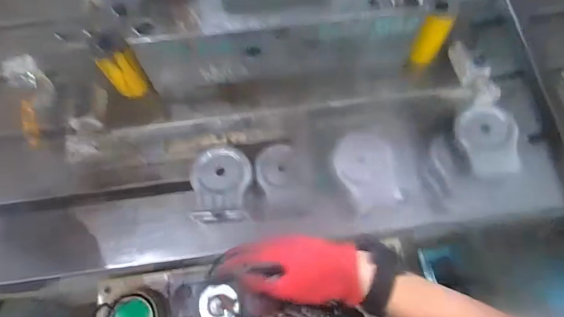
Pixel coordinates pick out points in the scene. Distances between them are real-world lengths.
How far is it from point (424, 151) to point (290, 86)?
258 millimetres

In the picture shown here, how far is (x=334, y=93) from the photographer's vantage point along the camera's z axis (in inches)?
21.85

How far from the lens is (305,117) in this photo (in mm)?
575

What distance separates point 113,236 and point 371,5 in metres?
0.538

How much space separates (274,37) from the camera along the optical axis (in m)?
0.455

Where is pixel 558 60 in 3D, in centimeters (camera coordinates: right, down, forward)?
(61.3, -21.8, 77.9)

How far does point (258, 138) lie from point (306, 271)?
326 millimetres

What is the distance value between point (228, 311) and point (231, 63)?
1.335 ft

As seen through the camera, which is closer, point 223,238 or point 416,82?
point 416,82

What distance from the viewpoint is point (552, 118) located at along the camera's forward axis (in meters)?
0.665

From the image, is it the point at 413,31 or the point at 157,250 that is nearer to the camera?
the point at 413,31

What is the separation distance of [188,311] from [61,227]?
0.322 m

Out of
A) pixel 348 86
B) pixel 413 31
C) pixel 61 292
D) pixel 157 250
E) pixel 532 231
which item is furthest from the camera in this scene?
pixel 61 292

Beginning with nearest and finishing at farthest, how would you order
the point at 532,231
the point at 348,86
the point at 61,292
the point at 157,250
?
the point at 348,86 → the point at 157,250 → the point at 532,231 → the point at 61,292

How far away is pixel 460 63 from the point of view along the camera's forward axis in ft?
1.790

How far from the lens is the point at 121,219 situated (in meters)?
0.607

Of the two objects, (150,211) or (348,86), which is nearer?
(348,86)

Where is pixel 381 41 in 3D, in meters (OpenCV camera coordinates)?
(0.139, -0.162, 0.488)

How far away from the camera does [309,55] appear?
0.485 metres

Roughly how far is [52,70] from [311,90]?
514 millimetres

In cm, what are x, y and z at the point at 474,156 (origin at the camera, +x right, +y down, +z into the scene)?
(32.3, -0.3, 59.0)

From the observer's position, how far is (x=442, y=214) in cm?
60.7

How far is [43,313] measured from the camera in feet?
3.072
